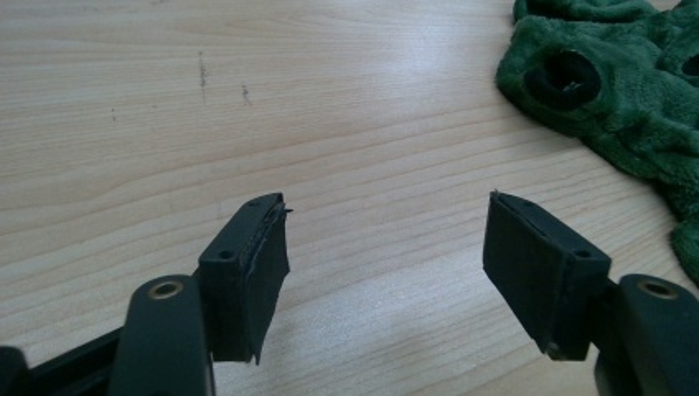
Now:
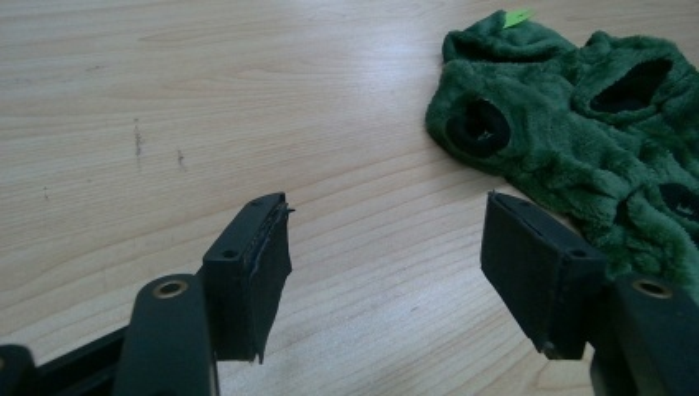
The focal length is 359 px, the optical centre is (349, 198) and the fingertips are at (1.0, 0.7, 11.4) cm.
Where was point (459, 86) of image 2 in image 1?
[535, 42]
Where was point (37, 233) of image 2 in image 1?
[105, 151]
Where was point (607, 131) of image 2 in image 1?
out of view
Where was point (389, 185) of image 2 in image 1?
[460, 136]
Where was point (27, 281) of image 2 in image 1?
[97, 194]
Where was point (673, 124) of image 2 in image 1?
out of view
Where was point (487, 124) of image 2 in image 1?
[574, 75]
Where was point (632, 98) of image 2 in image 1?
out of view
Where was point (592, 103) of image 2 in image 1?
[684, 66]
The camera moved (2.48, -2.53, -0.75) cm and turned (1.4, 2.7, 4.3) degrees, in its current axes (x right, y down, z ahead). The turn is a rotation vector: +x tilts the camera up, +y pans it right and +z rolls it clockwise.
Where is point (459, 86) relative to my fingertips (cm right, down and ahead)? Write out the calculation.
Same point in image 1: (535, 42)
Lens distortion: small
With the camera's turn undone = (535, 42) rotated by (-1.4, -2.7, -4.3) degrees = (501, 43)
Shift in y = 43 − 86 = -43 px
Pixels from centre = 43 − 198 = -155 px
Depth = (focal length × move down − pixels from centre × move ahead) ÷ shift = (359 × (-2.53) − (-155) × (-0.75)) ÷ (-43) = (-908.27 − 116.25) ÷ (-43) = -1024.52 ÷ (-43) = 23.8 cm
Right of the camera = (x − centre x) × depth ÷ focal length = (459 − 349) × 23.8 ÷ 359 = 7.3 cm
Down from the camera = (y − centre y) × depth ÷ focal length = (86 − 198) × 23.8 ÷ 359 = -7.4 cm
Offset = (right, down, depth) − fingertips = (7.3, -7.4, 23.8) − (1.0, 0.7, 11.4) = (6.3, -8.1, 12.4) cm
Is that point where the fingertips would close? no
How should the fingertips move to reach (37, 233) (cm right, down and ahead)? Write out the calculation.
Same point in image 1: (105, 151)
Lens distortion: small
With the camera's turn undone = (105, 151) rotated by (-1.4, -2.7, -4.3) degrees = (77, 178)
Shift in y = 178 − 233 = -55 px
Pixels from centre = 178 − 198 = -20 px
Depth = (focal length × move down − pixels from centre × move ahead) ÷ shift = (359 × (-2.53) − (-20) × (-0.75)) ÷ (-55) = (-908.27 − 15) ÷ (-55) = -923.27 ÷ (-55) = 16.8 cm
Right of the camera ≈ -14.8 cm
Down from the camera ≈ 1.7 cm
Offset = (right, down, depth) − fingertips = (-14.8, 1.7, 16.8) − (1.0, 0.7, 11.4) = (-15.8, 1.0, 5.4) cm
Is that point where the fingertips would close? no
